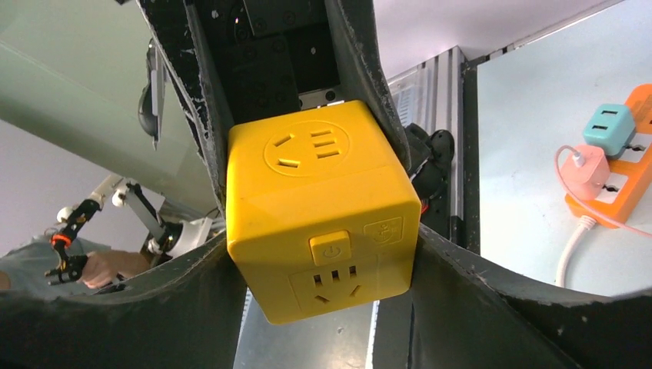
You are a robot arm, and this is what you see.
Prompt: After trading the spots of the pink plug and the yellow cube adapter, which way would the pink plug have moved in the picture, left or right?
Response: Left

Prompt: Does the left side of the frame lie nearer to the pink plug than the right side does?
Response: No

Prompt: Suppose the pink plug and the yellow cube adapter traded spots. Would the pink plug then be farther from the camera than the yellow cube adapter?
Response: No

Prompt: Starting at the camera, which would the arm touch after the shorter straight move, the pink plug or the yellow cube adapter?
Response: The yellow cube adapter

